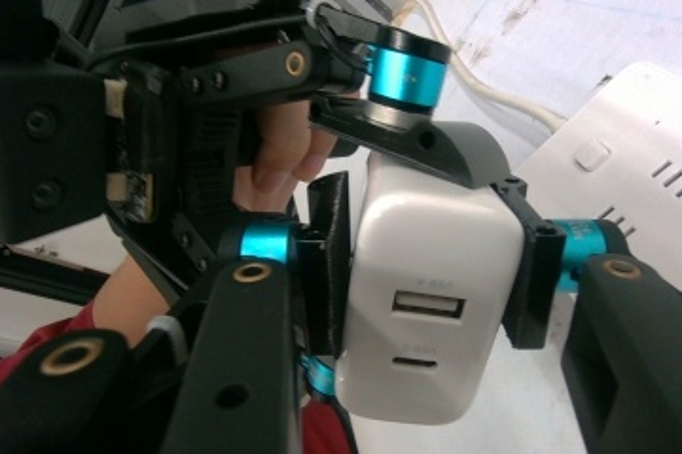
Which appears later when sweeping across the photo from right to left, the power strip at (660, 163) or the white charger? the white charger
The power strip would end up on which side, right or left, if the picture were turned through 360°? right
Suppose the lens is sharp at the distance of the power strip. Is the white charger blurry from being in front of the focus or behind the focus? in front of the focus
Would the power strip have a smaller row number than the white charger in an image array where row 0 is the top? yes
